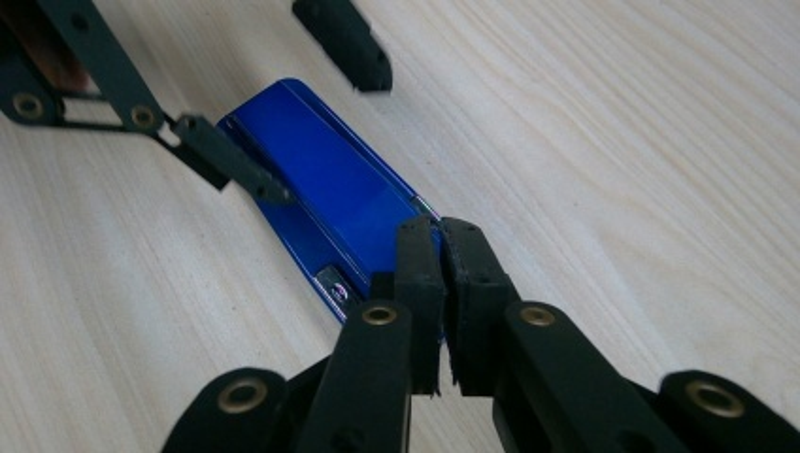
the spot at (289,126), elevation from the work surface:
1.0 in.
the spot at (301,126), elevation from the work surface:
1.0 in.
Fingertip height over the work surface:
2.4 in.
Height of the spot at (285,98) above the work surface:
0.9 in.
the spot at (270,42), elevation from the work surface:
0.0 in.
